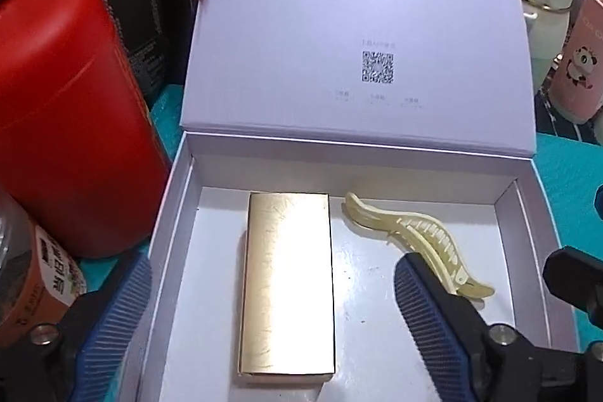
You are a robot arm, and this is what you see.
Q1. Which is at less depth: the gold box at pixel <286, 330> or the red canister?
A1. The red canister.

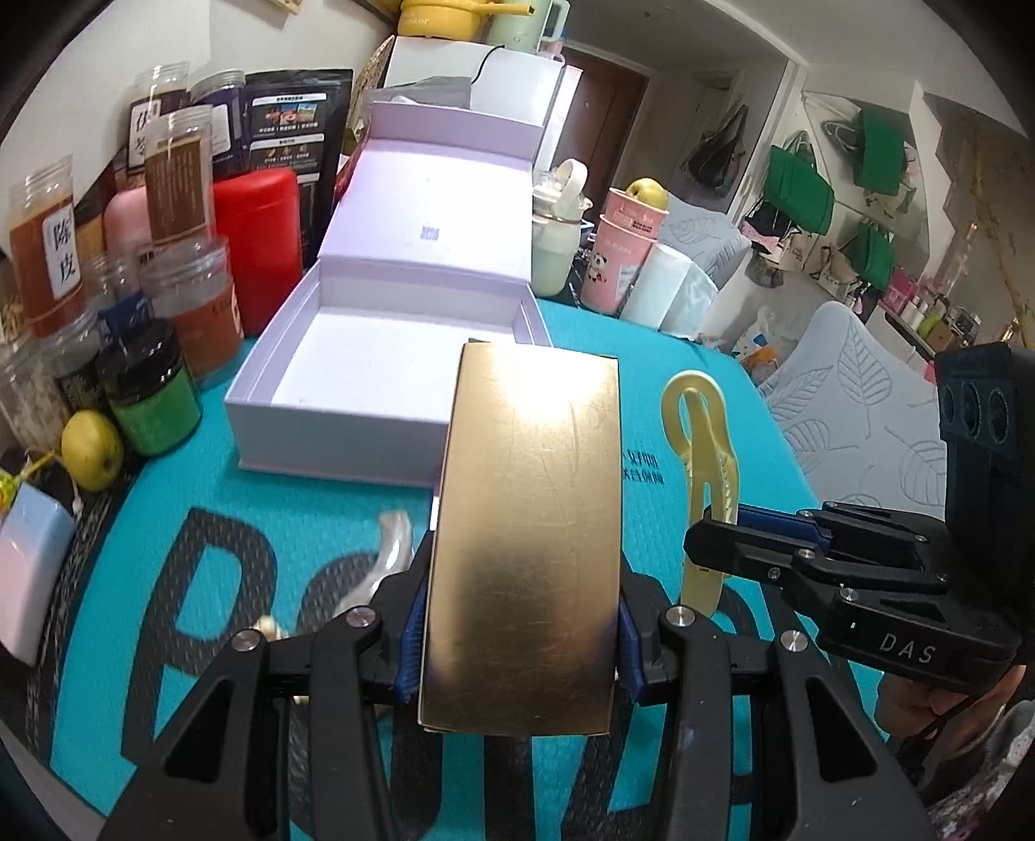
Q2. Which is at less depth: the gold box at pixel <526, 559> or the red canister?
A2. The gold box.

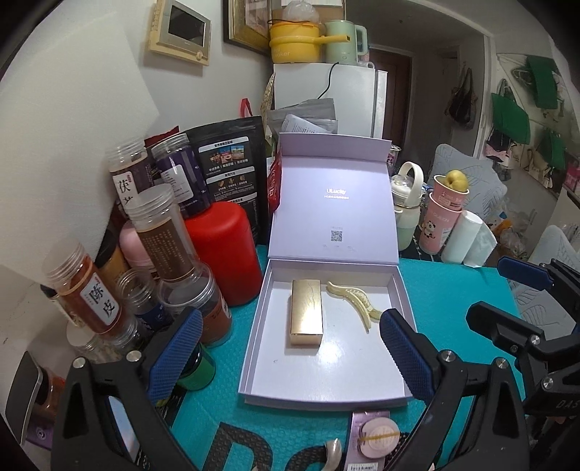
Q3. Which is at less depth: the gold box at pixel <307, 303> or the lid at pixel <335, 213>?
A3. The gold box.

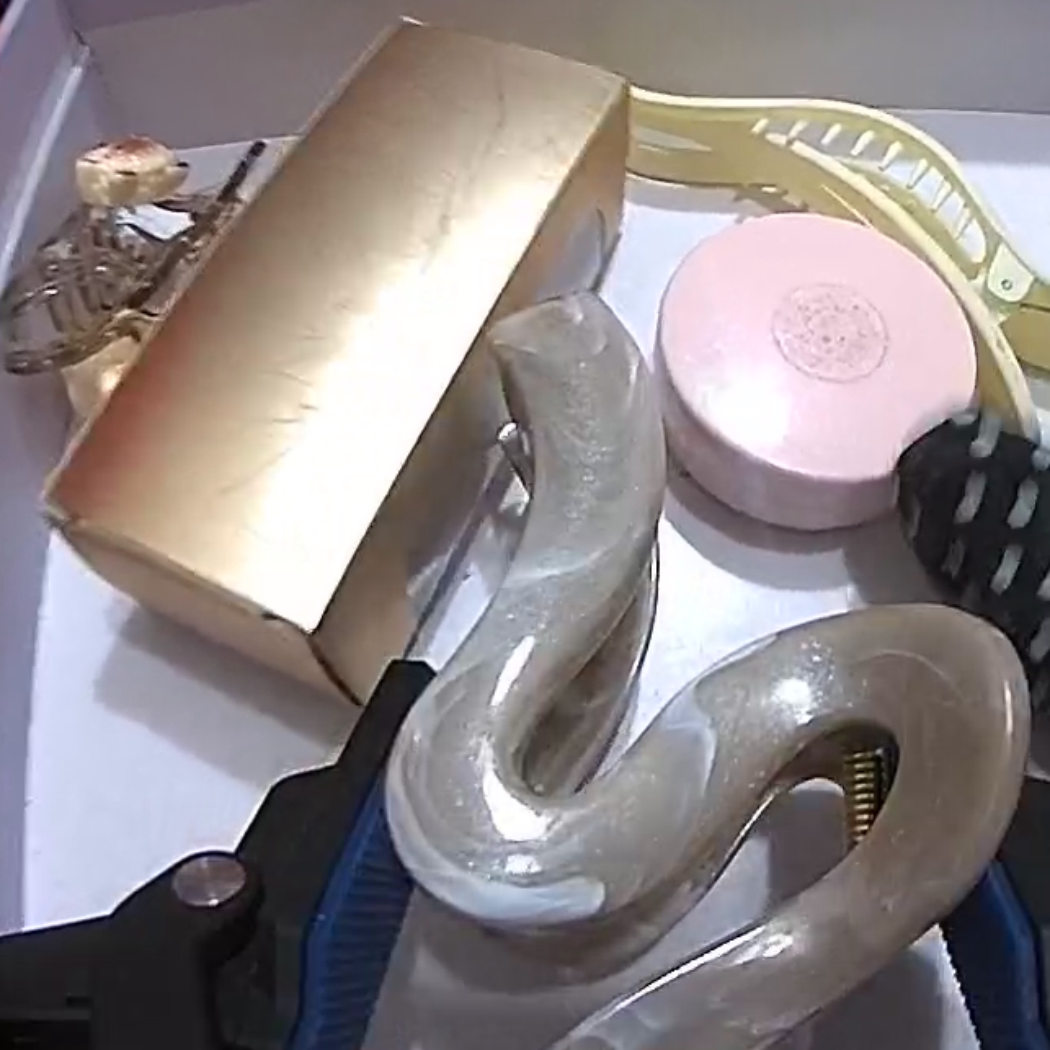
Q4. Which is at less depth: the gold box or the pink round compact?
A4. The gold box.

